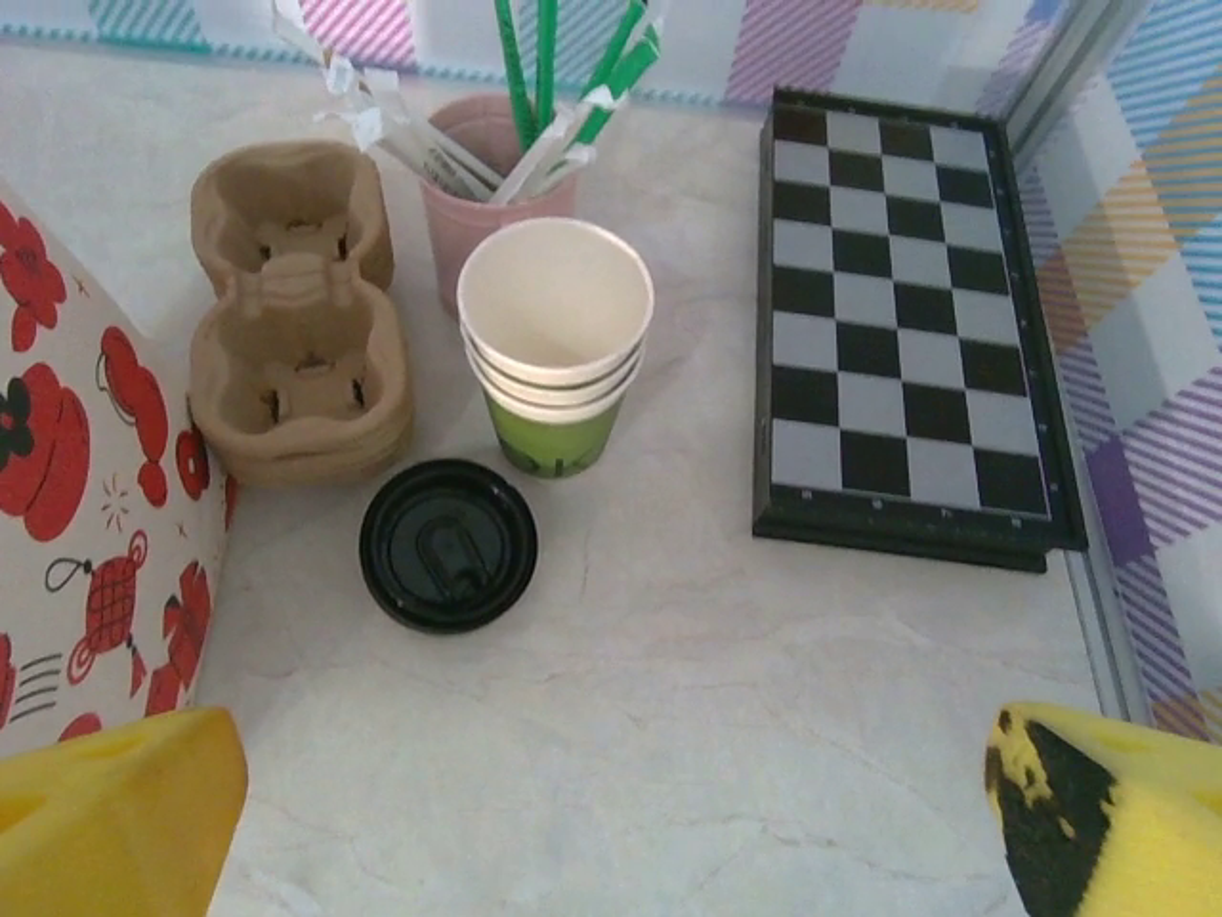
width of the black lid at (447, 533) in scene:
9 cm
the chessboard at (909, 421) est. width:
19 cm
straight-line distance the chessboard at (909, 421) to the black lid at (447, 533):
28 cm
